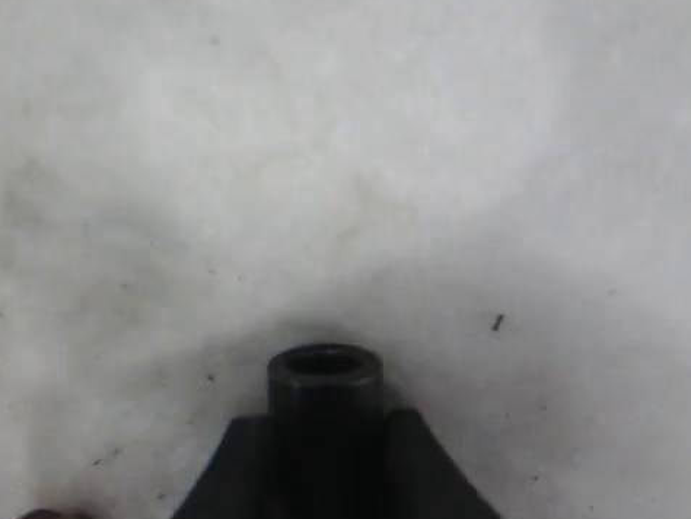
The short black sleeve is how far from the camera? 3.8 in
distance camera the spot at (231, 53) 3.8 in
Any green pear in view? No
